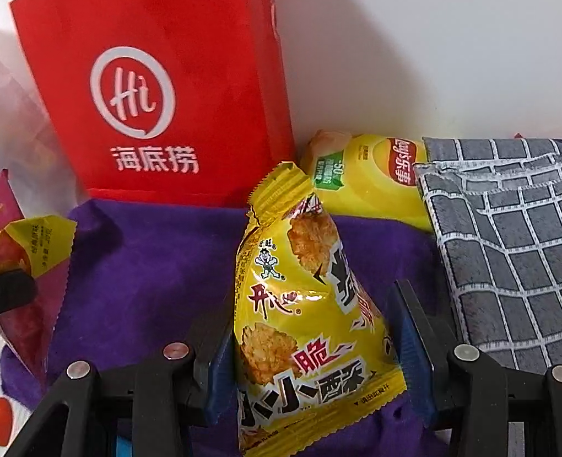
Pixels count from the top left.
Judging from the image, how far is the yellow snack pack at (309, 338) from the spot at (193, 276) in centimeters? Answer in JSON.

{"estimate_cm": 23.0}

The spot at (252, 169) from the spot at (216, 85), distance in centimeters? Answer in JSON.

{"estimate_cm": 7.6}

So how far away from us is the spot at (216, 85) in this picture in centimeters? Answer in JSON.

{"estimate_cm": 21.9}

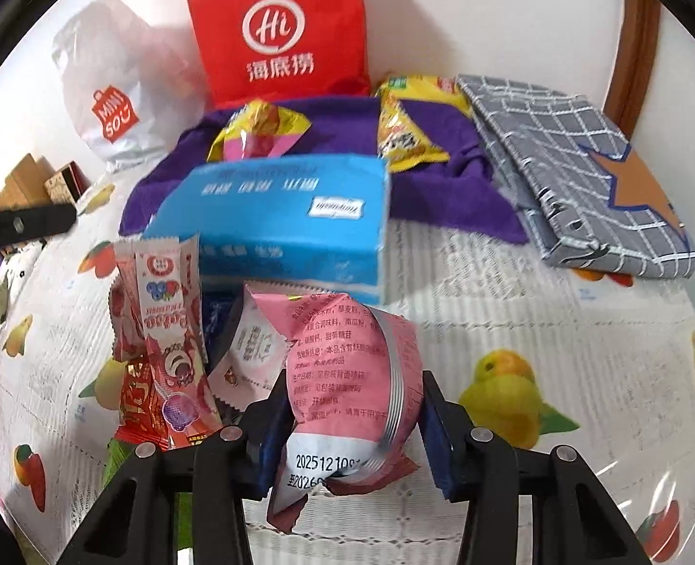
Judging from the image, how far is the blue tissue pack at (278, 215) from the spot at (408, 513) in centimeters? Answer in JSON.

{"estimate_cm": 16.0}

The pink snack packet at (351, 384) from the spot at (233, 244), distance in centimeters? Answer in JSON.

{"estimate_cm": 10.4}

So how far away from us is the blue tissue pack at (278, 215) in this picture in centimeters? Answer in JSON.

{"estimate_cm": 14.9}

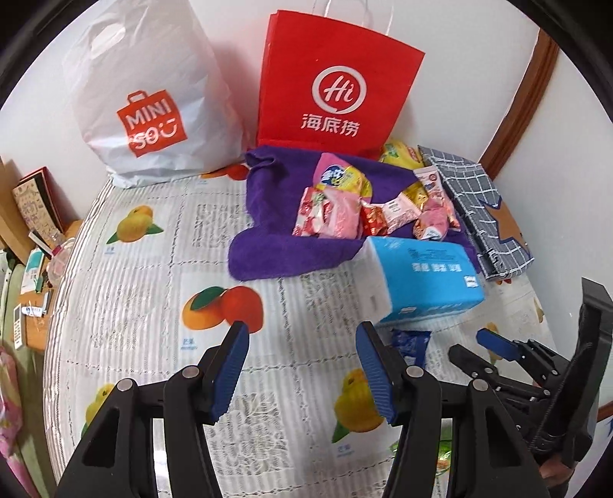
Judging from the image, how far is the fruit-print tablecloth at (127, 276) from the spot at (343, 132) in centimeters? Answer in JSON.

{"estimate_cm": 38.0}

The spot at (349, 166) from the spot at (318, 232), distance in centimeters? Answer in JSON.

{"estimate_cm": 10.5}

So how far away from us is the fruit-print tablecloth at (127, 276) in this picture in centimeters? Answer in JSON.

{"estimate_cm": 21.5}

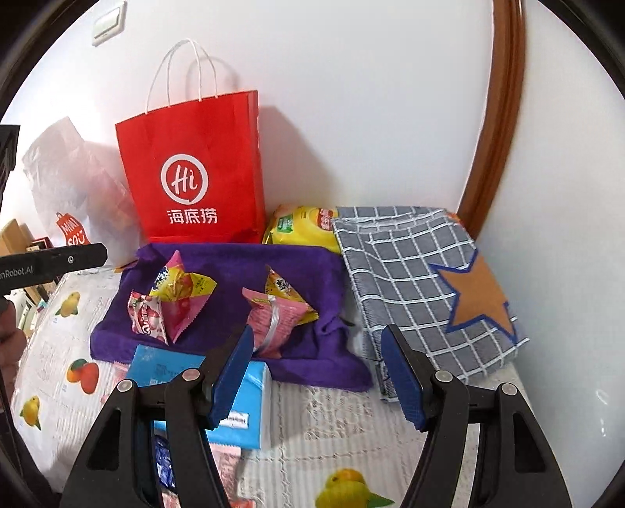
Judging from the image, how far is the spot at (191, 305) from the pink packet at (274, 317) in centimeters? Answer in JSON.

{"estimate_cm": 13.4}

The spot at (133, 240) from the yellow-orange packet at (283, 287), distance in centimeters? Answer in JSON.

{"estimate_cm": 32.8}

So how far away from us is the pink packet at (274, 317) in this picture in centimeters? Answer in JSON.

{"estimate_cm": 24.7}

